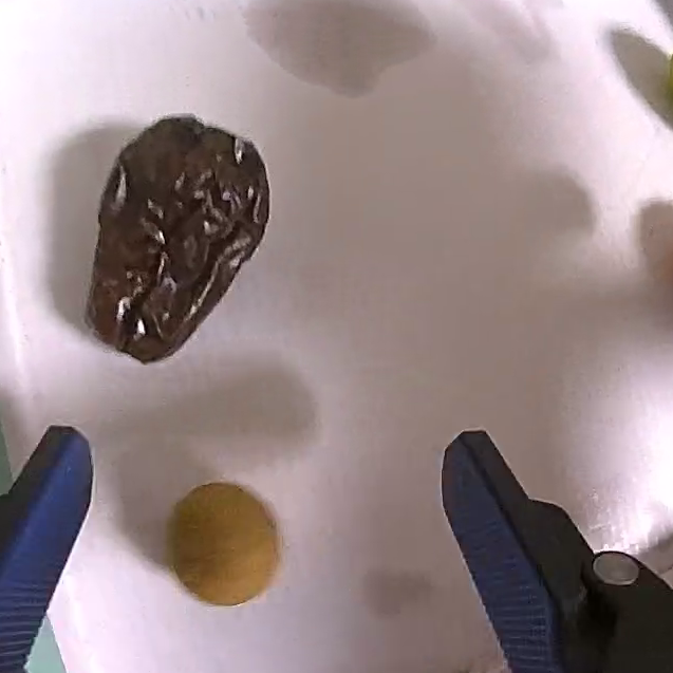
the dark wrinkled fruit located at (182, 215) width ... 34 millimeters
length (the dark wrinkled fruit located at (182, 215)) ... 53 millimeters
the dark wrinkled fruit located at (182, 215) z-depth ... 135 millimeters
